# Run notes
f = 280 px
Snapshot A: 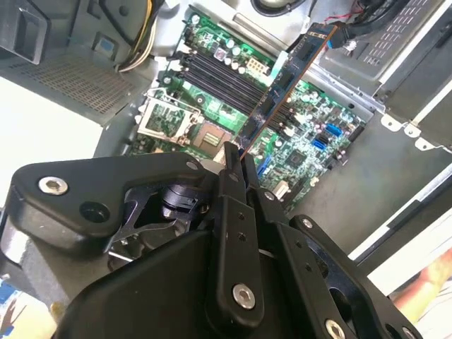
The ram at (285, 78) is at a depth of 14.5 cm.
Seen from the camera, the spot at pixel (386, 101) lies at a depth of 34.1 cm.
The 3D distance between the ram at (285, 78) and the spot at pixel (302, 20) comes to 20.1 cm.
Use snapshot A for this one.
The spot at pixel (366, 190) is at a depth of 30.2 cm.
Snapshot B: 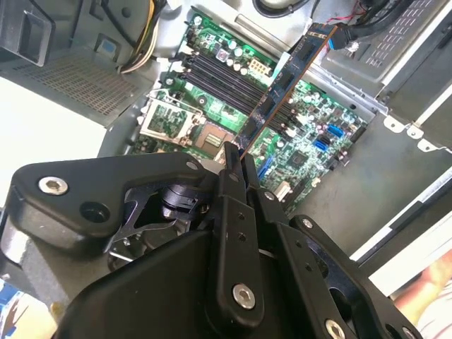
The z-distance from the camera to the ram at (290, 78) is 14.2 cm.
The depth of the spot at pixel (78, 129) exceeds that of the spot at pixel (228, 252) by 12.8 cm.
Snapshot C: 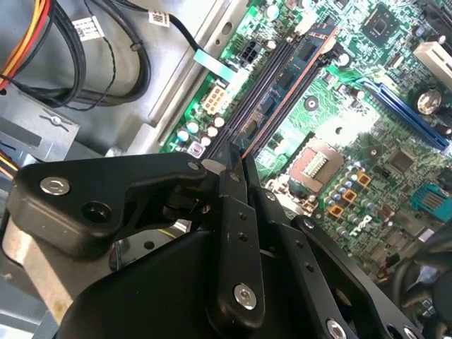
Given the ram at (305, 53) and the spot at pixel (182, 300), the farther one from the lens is the ram at (305, 53).
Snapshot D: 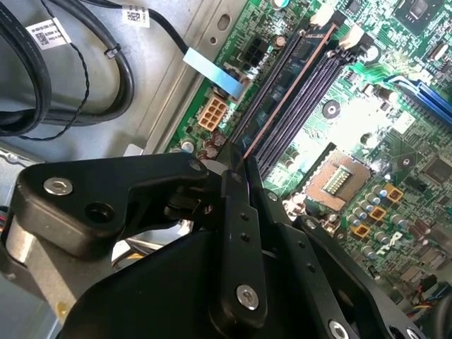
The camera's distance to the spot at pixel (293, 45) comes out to 15.5 cm.
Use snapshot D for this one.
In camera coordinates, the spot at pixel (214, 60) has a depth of 16.1 cm.
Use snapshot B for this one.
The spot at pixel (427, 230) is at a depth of 22.3 cm.
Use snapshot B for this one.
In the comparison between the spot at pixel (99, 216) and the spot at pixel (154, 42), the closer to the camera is the spot at pixel (99, 216).
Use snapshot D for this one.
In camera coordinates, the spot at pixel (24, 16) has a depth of 14.8 cm.
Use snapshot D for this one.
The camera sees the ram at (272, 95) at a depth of 16.7 cm.
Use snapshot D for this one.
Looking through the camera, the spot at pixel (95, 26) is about 14.6 cm away.
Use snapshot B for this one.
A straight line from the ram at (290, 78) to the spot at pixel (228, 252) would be 10.2 cm long.
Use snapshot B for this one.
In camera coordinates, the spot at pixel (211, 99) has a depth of 33.3 cm.
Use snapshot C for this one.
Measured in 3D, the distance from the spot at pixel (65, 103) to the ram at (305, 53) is 16.9 cm.
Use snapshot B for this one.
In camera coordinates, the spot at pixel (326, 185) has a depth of 37.4 cm.
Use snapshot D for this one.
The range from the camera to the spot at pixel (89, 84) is 17.1 cm.
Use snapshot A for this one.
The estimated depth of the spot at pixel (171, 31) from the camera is 30.5 cm.
